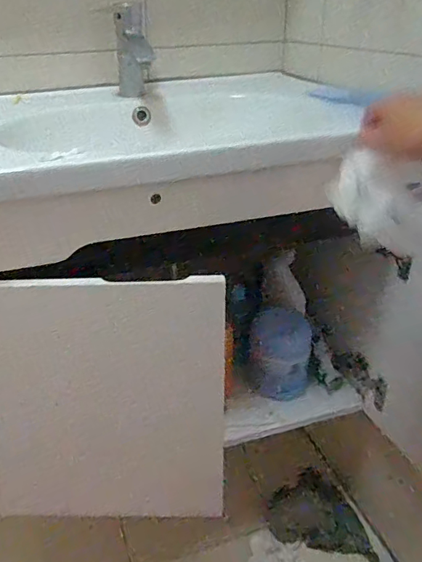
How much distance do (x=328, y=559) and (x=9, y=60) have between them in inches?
43.46

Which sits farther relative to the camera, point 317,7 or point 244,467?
point 244,467

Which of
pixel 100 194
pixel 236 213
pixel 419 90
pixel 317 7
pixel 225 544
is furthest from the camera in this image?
pixel 225 544

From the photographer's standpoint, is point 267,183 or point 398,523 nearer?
point 267,183

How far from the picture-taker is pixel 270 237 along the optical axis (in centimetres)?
89.3

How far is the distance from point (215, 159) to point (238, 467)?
2.411 feet

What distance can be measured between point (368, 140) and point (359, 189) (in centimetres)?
5.0

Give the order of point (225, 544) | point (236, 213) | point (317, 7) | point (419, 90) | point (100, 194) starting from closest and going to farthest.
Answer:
point (100, 194) < point (236, 213) < point (419, 90) < point (317, 7) < point (225, 544)

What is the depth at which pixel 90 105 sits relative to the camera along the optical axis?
0.78 m

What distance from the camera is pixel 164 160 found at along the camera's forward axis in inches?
21.13

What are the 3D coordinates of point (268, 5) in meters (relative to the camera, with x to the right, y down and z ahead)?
(0.113, -0.543, 0.894)

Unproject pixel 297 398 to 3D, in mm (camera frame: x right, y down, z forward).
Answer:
(144, 194, 895)

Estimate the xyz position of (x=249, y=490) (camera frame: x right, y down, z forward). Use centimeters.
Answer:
(6.9, 41.0, 105.7)

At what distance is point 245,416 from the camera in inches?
33.71

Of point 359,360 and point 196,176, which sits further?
point 359,360

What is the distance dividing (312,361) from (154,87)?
58.1cm

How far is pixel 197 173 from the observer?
558 millimetres

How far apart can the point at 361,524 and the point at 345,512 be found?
0.03m

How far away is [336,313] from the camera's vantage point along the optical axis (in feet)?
2.92

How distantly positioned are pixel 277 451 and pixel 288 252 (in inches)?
18.12

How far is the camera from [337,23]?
82.2 cm

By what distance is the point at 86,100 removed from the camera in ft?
2.59

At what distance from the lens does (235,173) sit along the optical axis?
566mm
